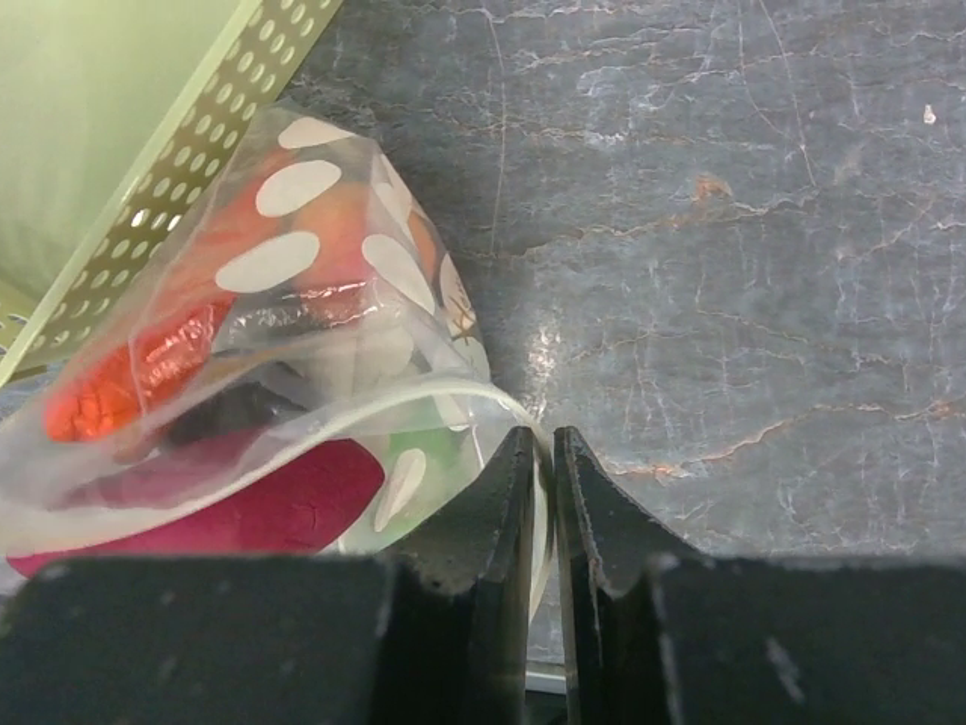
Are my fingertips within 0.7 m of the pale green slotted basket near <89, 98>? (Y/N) Y
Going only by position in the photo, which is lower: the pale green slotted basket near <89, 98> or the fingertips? the fingertips
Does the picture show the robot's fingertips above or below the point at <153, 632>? above
